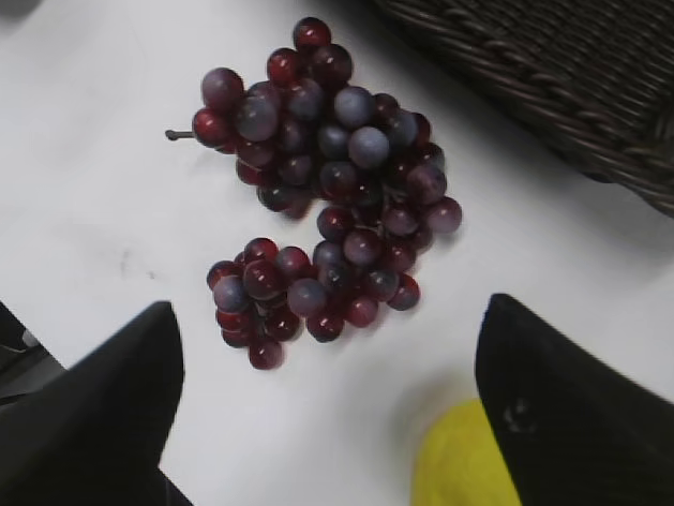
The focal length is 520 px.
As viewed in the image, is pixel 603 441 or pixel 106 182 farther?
pixel 106 182

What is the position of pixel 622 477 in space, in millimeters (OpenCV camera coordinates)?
(36, 28, 68)

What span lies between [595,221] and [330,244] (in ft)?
0.441

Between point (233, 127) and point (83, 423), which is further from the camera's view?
point (233, 127)

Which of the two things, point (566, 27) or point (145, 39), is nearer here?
point (566, 27)

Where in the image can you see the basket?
(559, 70)

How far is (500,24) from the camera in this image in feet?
0.886

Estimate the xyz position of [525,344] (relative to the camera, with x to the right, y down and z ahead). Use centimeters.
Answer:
(3.4, 1.7, 9.7)

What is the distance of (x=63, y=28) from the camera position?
12.48 inches

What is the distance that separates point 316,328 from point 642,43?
21.6 centimetres

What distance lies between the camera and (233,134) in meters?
0.235

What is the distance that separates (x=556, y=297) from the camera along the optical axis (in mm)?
270

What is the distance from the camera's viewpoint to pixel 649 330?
0.263m

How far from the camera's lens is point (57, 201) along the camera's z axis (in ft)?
1.038

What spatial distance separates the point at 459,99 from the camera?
0.278 metres

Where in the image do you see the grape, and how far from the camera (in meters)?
(335,223), 0.254 meters

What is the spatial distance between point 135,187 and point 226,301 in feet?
0.359

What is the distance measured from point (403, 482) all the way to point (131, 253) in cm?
19.7

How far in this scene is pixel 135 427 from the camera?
9.7cm
